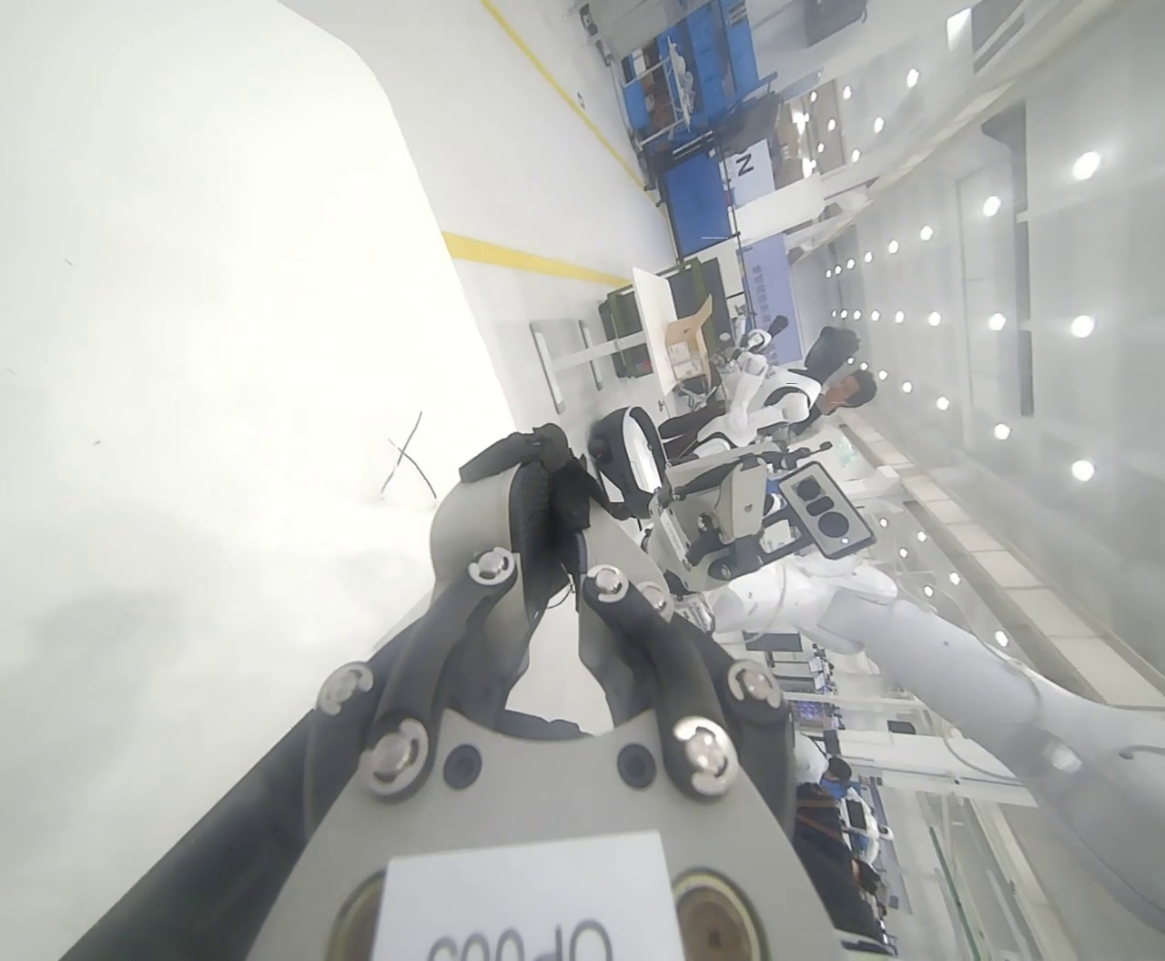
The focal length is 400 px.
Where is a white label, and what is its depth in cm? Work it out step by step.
Location: (522, 897)
Edge pixels: (379, 895), (672, 895)
Size in pixels = 672 - 379 = 293 px
Physical size ≈ 3.4 cm
Depth = focal length × physical size / size in pixels = 400 × 3.4 / 293 = 4.6 cm
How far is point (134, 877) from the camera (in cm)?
22.8
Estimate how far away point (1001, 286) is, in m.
4.347
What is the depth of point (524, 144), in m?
2.382
